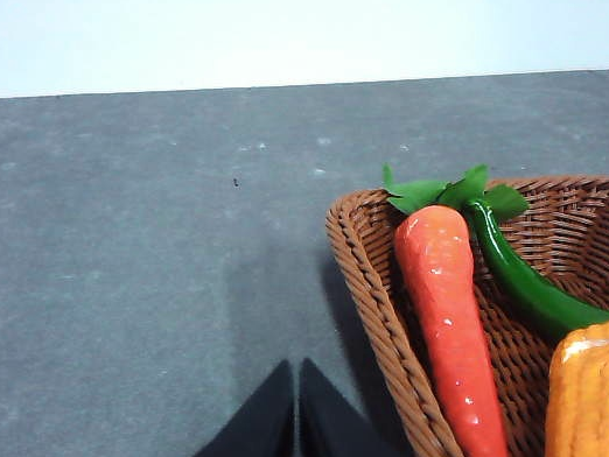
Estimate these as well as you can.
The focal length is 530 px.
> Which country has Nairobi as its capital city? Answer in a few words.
Kenya
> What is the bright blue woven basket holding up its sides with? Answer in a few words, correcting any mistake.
The woven basket is brown, not blue.
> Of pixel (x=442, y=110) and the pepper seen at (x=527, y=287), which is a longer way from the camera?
pixel (x=442, y=110)
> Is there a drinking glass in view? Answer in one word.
No
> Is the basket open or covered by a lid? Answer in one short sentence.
The basket is open, with no lid on it.
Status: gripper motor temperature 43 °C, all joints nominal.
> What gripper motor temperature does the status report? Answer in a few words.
43 °C
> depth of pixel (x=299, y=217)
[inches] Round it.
17 inches
